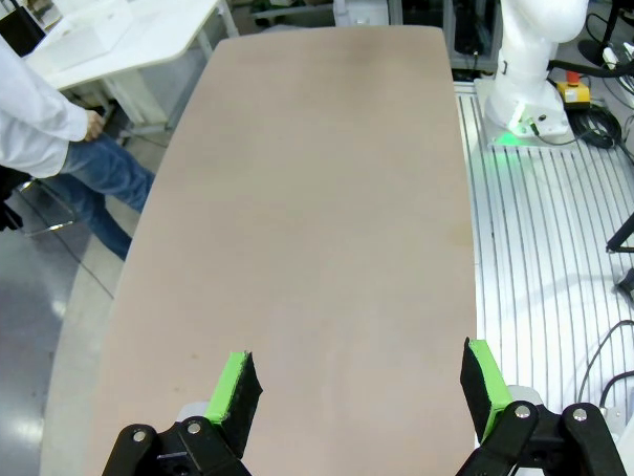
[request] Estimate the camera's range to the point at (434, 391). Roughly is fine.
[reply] approximately 0.46 metres
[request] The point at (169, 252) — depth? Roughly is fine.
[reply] approximately 0.64 metres
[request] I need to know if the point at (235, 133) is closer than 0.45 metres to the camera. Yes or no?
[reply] no
